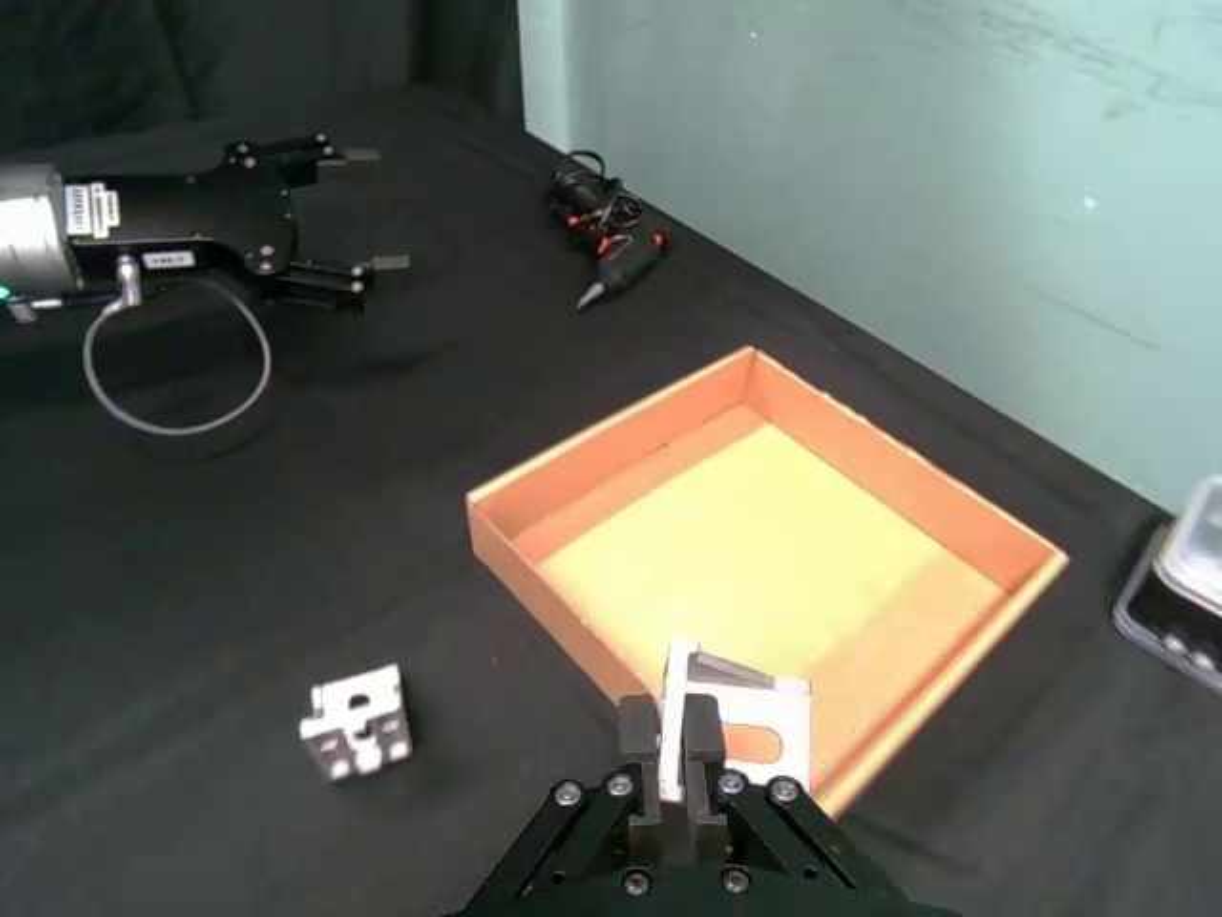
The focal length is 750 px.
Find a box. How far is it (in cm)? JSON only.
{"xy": [736, 514], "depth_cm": 40.4}
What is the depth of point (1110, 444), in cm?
70.8
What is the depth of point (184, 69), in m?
0.752
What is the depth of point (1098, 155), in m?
0.615
